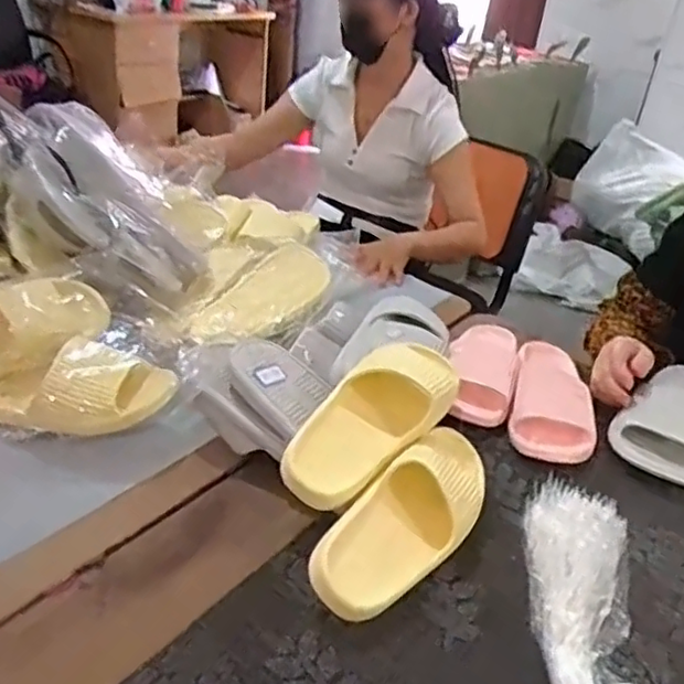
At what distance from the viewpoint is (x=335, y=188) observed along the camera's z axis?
155.8 centimetres

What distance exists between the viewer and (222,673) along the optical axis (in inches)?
22.00

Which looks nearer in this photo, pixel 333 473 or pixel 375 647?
pixel 375 647

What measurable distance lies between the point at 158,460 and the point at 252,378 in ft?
0.51

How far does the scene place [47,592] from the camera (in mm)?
609

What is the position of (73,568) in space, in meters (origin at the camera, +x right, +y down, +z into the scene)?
(-0.239, 0.202, 0.634)

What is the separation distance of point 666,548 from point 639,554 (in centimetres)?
3.8

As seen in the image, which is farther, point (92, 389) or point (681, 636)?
point (92, 389)

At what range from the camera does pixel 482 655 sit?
0.61m

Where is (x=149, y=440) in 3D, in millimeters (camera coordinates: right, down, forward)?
(-213, 109, 790)

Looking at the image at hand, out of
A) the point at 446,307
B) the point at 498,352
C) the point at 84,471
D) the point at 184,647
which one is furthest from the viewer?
the point at 446,307

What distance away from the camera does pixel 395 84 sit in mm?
1423

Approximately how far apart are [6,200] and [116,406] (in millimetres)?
366

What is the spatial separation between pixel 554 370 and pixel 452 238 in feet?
1.68

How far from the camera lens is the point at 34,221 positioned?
3.032 ft

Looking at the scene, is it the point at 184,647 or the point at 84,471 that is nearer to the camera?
the point at 184,647

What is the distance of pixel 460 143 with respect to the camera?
1436 millimetres

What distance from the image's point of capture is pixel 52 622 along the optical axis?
585mm

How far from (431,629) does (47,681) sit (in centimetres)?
31.3

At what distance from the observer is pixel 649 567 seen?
28.72 inches

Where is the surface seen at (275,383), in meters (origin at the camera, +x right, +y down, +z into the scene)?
(-0.072, 0.044, 0.764)

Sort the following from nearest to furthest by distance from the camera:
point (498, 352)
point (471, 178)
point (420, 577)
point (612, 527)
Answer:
point (420, 577)
point (612, 527)
point (498, 352)
point (471, 178)

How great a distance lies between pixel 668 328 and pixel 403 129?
660 millimetres
